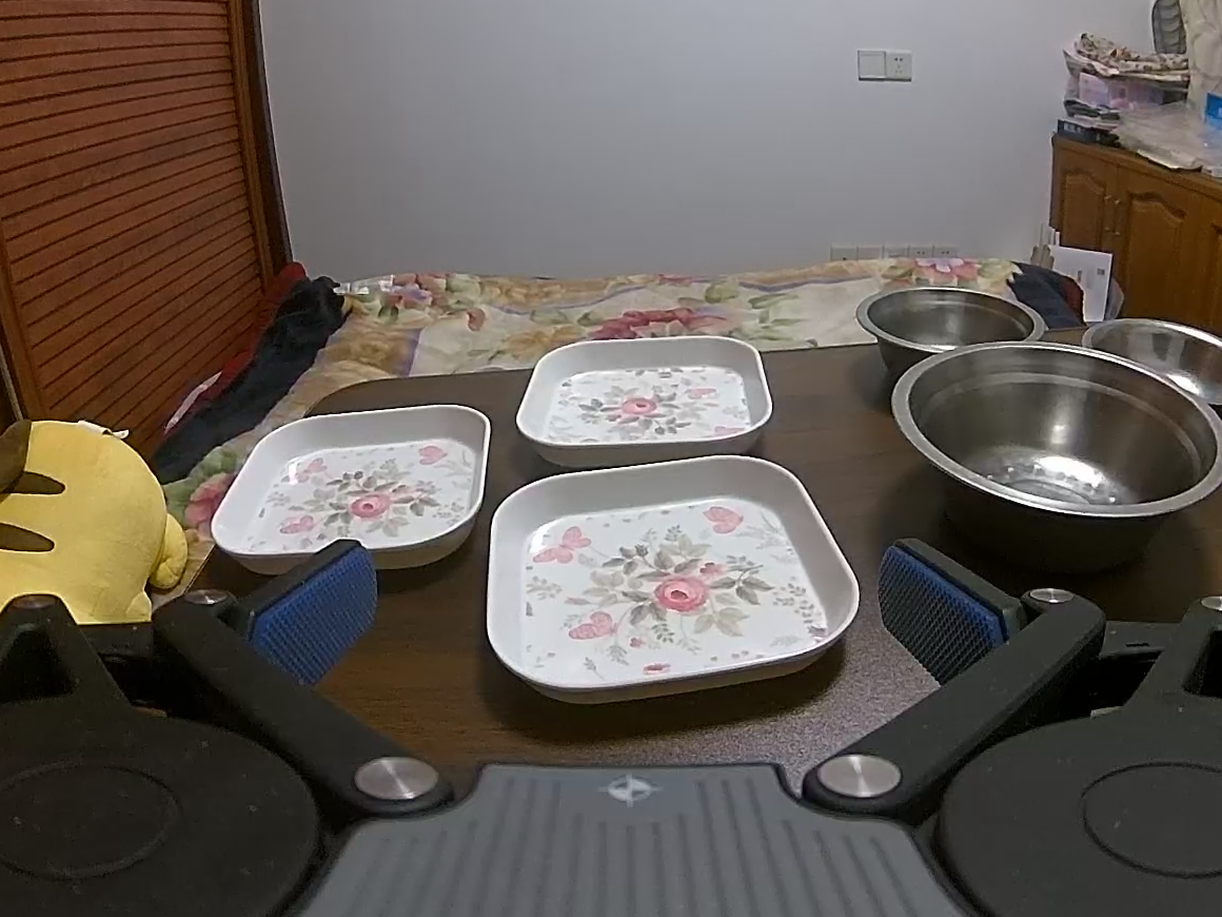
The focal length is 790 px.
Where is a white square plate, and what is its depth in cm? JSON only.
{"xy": [692, 574], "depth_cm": 32.8}
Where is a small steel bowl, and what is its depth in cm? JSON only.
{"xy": [1196, 361], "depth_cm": 42.5}
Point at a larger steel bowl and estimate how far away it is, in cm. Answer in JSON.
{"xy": [1061, 451], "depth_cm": 37.5}
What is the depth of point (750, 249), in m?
2.223
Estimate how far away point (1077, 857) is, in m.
0.044
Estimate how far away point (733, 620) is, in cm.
30.0
